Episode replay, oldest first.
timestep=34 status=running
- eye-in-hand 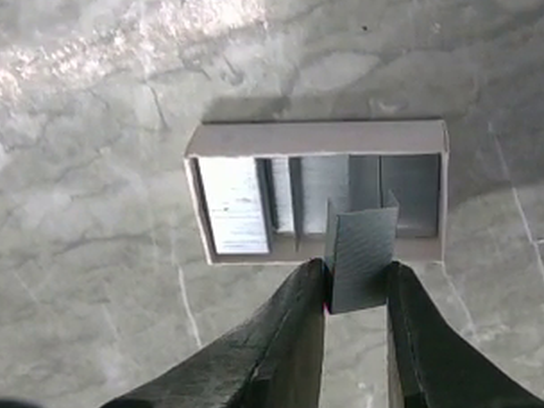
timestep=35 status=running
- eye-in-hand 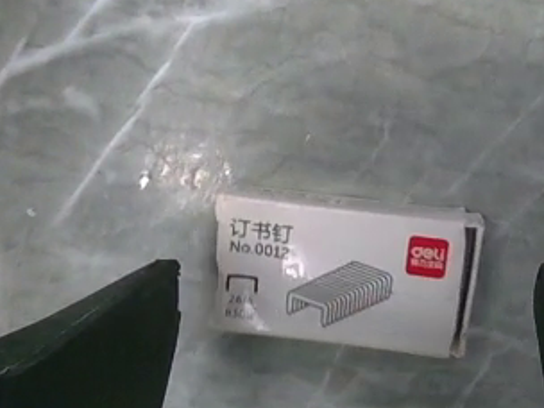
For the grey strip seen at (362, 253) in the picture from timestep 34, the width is 14 mm.
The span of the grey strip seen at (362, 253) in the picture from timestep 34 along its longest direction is 21 mm.
